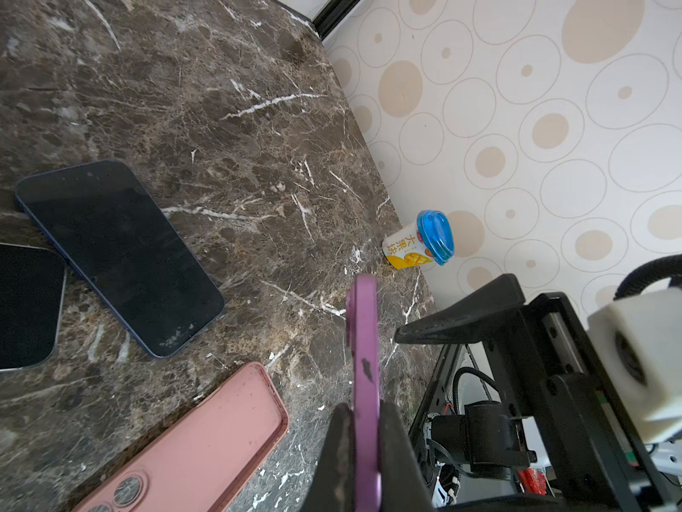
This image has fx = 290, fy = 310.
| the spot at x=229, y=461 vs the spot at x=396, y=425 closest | The spot at x=396, y=425. |
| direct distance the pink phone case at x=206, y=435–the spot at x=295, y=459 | 97 millimetres. |
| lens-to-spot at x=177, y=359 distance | 246 millimetres. |
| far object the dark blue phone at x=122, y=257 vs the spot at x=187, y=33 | The spot at x=187, y=33. |
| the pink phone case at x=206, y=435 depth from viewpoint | 241 millimetres. |
